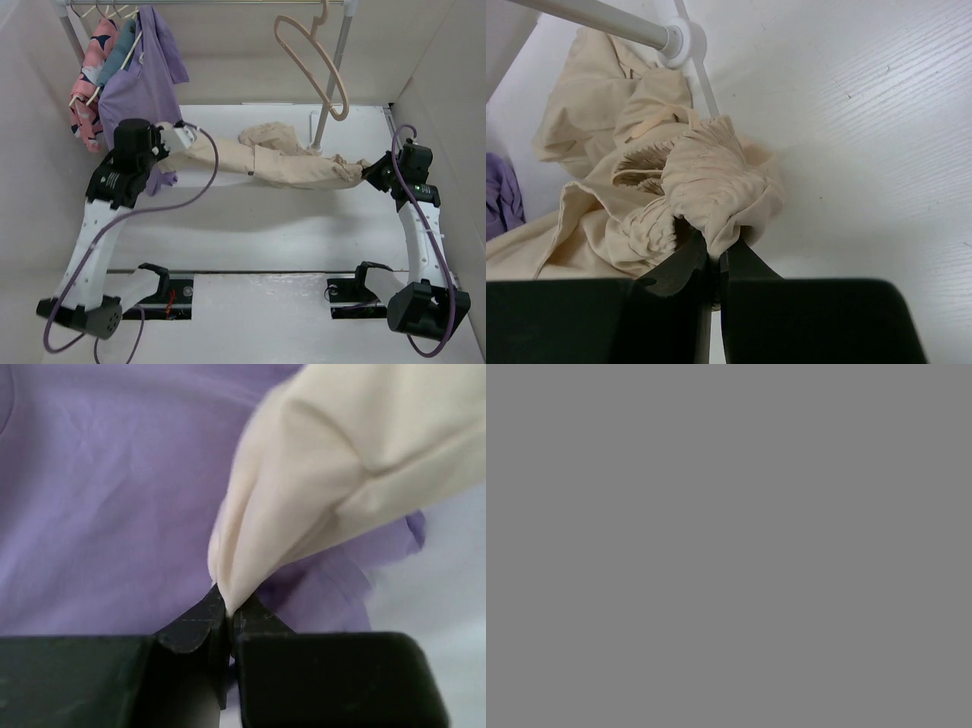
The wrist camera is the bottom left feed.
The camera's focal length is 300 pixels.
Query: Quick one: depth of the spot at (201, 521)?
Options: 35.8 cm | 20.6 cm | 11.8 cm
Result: 20.6 cm
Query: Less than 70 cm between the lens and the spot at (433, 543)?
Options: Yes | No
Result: Yes
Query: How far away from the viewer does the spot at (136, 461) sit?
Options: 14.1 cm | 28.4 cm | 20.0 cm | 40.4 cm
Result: 20.0 cm
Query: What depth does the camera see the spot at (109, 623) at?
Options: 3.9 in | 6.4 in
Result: 6.4 in
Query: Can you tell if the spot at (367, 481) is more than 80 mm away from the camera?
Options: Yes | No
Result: Yes
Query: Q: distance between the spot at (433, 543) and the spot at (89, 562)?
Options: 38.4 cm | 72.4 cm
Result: 38.4 cm
